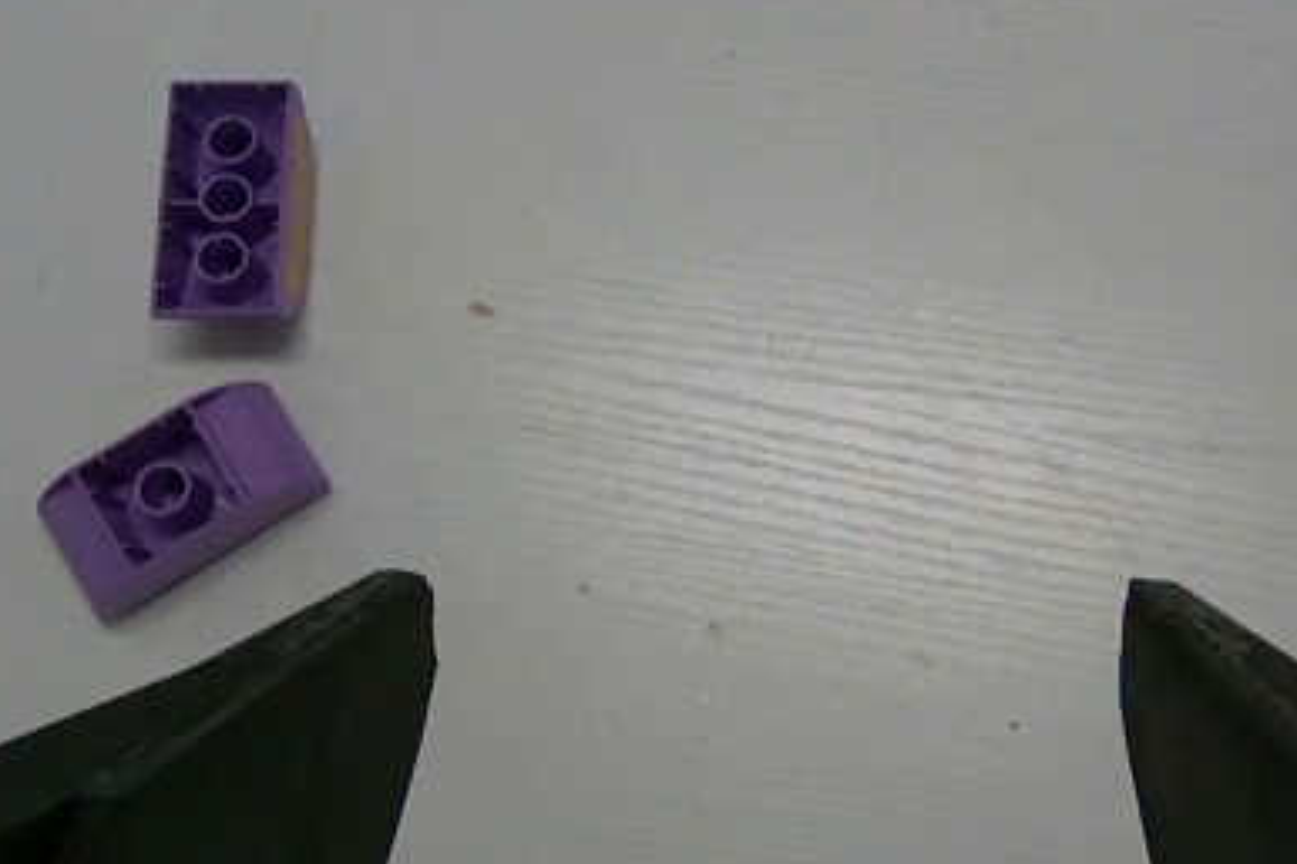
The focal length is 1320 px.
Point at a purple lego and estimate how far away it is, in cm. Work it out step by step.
Position in the image: (213, 472)
Edges: (68, 560), (293, 425)
Apparent size = √((293 − 68)² + (560 − 425)²) = 262 px
Real size ≈ 6.0 cm
Distance = focal length × real size ÷ apparent size = 1320 × 6.0 ÷ 262 = 30.2 cm
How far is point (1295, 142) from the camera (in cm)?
37.7
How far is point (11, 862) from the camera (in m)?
0.074
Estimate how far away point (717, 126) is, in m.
0.366
